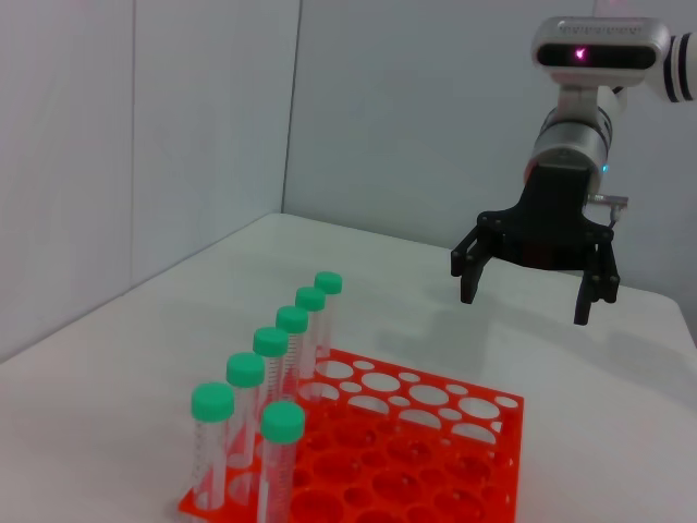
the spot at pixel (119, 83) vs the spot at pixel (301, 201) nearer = spot at pixel (119, 83)
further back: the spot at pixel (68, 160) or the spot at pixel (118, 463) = spot at pixel (68, 160)
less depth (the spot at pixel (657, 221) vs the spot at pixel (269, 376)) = spot at pixel (269, 376)
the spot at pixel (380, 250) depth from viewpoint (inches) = 36
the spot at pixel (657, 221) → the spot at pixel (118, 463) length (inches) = 29
